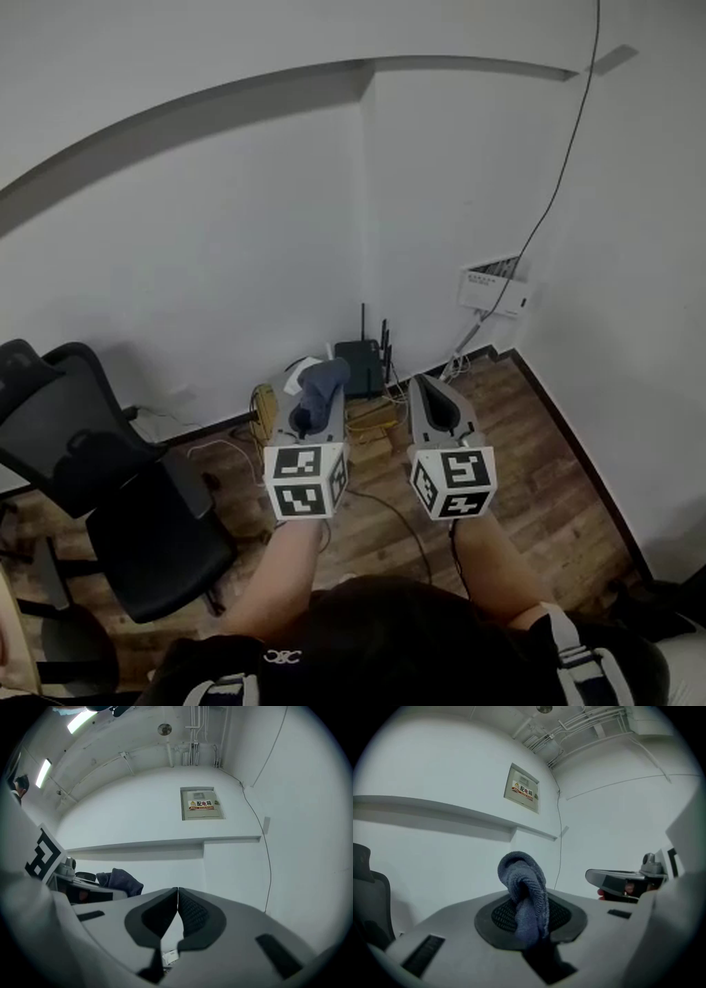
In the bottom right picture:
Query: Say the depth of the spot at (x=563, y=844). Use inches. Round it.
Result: 46 inches
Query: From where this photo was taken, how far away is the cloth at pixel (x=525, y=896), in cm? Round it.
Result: 8 centimetres
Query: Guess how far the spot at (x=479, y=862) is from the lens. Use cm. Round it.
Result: 63 centimetres
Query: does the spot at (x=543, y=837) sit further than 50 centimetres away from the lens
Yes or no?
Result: yes
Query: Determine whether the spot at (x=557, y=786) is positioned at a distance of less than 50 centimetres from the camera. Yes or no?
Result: no
